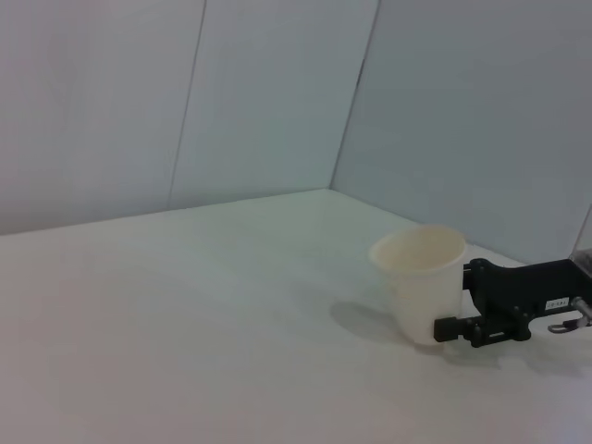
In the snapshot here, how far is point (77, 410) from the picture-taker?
29.9 cm

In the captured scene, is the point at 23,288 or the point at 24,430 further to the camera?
the point at 23,288

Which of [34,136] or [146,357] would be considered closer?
[146,357]

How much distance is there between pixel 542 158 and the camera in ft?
2.601

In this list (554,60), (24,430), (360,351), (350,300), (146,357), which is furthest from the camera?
(554,60)

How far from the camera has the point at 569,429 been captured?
1.373 feet

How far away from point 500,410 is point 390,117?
0.559 m

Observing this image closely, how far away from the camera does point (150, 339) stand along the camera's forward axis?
378 millimetres

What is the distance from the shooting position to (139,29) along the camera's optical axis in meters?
0.529

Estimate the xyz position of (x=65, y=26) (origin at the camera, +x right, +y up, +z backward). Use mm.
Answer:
(-185, 163, -469)

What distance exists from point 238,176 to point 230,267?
230mm

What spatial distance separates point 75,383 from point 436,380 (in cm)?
26.1

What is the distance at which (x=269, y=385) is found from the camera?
36.7cm

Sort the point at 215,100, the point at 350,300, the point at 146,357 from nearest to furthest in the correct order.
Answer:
the point at 146,357 < the point at 350,300 < the point at 215,100

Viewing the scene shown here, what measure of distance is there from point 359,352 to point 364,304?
96 millimetres

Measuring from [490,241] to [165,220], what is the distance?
0.496m

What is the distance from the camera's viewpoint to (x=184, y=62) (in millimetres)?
587

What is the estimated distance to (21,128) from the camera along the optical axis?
470mm

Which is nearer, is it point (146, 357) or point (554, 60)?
point (146, 357)

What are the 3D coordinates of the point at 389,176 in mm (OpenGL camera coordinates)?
(160, 77, -903)

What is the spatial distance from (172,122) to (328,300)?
256 millimetres

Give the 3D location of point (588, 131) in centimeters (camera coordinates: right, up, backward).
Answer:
(40.1, 12.4, -76.4)

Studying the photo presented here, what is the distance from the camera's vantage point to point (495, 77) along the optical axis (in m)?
0.805
